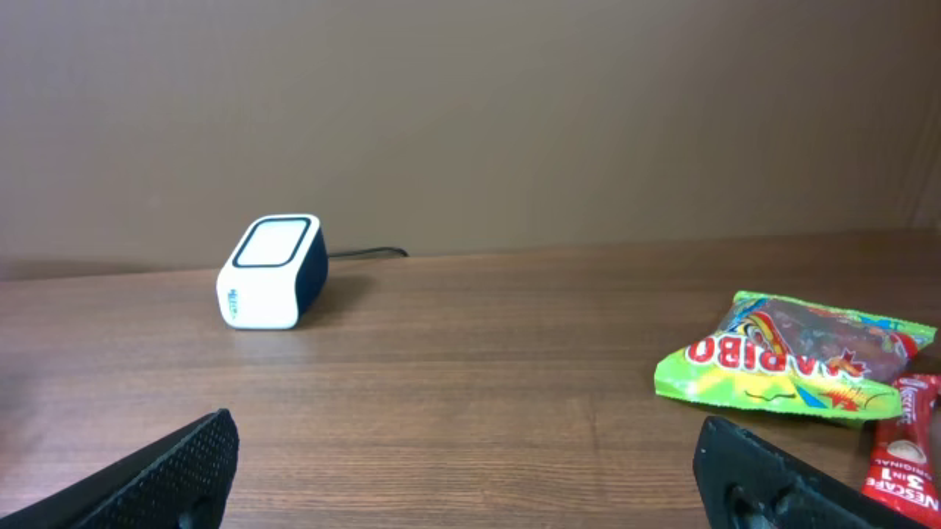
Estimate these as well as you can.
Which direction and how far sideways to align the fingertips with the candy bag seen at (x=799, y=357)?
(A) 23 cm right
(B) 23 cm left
A
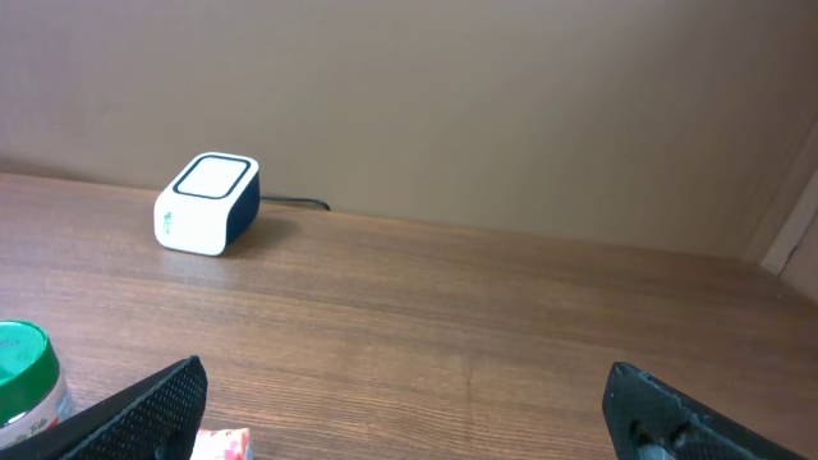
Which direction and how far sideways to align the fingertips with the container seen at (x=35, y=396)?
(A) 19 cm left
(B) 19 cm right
A
